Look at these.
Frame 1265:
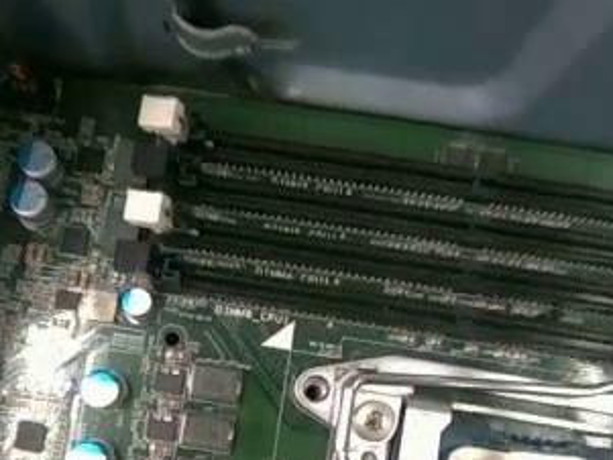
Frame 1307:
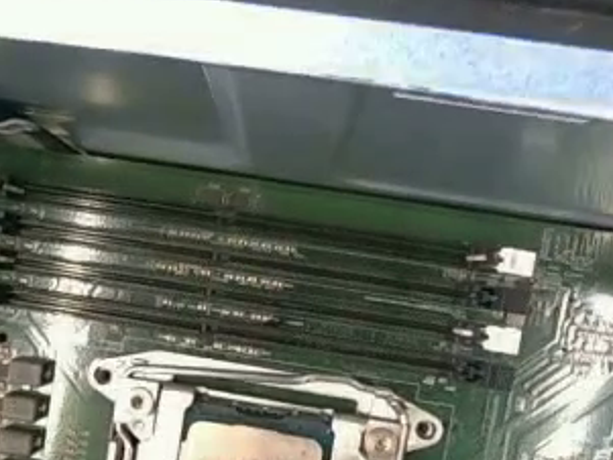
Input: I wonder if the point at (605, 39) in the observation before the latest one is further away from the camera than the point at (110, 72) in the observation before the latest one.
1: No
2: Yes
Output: 1
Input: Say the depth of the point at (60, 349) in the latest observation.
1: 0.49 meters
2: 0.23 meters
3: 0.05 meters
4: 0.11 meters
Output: 2
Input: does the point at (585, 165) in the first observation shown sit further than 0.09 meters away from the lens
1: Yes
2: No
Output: 1
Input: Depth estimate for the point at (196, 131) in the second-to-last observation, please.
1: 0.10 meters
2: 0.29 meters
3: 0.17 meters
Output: 3
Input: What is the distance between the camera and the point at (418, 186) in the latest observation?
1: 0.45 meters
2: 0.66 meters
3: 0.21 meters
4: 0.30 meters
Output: 3
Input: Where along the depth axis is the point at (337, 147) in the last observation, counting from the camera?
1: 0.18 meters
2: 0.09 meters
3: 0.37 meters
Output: 1
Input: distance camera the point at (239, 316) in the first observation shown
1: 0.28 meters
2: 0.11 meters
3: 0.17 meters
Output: 3
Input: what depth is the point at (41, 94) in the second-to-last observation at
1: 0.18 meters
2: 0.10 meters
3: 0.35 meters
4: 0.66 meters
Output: 1
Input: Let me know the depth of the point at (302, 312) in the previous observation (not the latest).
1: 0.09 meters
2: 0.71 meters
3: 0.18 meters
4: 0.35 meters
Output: 3
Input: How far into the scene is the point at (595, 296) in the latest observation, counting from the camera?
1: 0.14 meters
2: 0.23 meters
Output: 2
